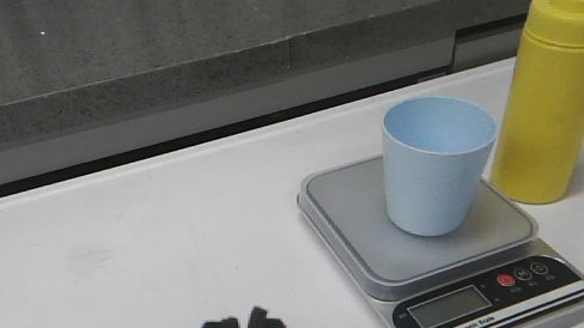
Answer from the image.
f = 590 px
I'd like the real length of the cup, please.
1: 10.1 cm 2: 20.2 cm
1: 10.1 cm
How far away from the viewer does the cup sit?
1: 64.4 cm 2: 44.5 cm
2: 44.5 cm
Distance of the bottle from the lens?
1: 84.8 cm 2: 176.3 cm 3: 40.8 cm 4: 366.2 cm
3: 40.8 cm
